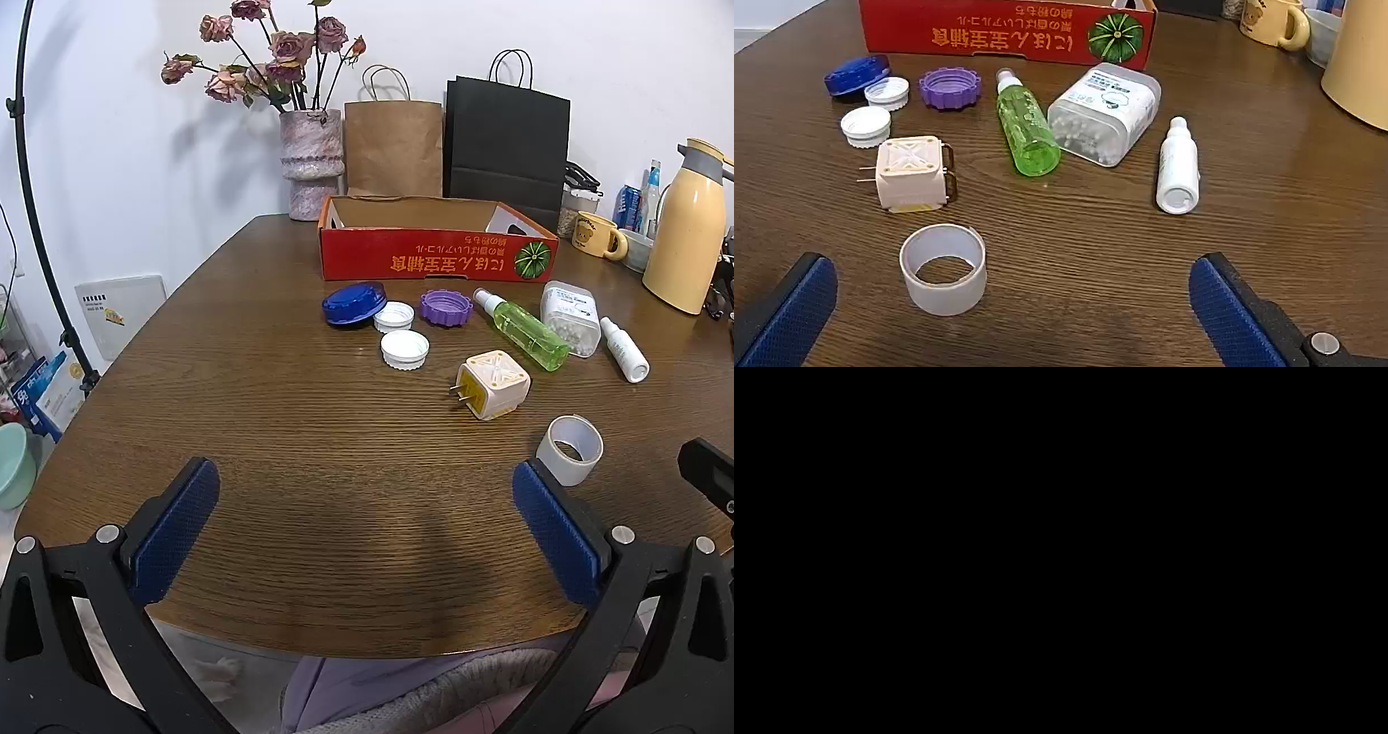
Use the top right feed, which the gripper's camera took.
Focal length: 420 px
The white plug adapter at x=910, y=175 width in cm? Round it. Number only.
5
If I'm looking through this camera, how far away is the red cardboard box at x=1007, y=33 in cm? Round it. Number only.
44
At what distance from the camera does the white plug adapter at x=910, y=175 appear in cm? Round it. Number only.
25
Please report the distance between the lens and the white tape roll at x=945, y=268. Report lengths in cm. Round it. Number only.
23
